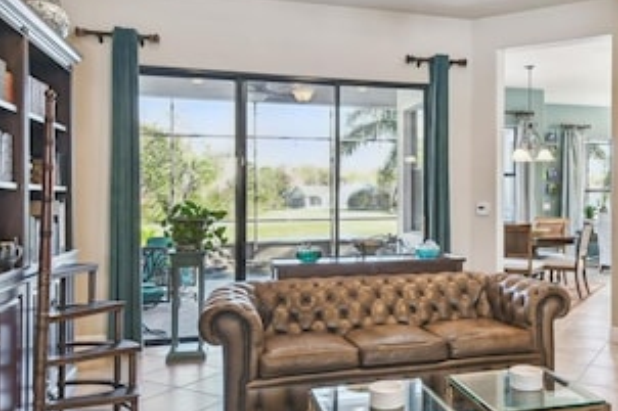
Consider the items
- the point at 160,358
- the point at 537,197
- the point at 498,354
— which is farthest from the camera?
the point at 537,197

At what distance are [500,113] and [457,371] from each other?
330 cm

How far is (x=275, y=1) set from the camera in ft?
19.2

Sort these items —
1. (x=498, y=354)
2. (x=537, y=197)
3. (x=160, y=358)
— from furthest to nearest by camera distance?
1. (x=537, y=197)
2. (x=160, y=358)
3. (x=498, y=354)

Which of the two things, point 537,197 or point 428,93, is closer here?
point 428,93

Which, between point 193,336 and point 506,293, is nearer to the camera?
point 506,293

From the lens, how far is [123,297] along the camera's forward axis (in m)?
5.49

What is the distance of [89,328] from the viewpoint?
5654 millimetres

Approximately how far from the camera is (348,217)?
6.21m

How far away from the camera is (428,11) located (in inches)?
235

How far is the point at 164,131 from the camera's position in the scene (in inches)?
233

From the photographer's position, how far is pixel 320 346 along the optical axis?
11.5ft

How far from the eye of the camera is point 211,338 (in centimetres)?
341

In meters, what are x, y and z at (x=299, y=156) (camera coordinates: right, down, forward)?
(-0.05, -0.48, 6.09)

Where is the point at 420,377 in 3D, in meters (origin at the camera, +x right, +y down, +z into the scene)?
(0.68, 1.03, 3.57)

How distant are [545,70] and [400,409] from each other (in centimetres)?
722

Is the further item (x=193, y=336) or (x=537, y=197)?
(x=537, y=197)

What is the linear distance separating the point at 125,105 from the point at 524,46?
3.76 m

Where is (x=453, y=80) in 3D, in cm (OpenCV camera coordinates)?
(150, -128, 613)

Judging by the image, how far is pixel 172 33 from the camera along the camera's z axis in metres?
5.74

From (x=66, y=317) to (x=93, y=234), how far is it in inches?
78.6

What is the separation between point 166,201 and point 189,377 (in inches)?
69.6

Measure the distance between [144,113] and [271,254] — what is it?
5.72 ft
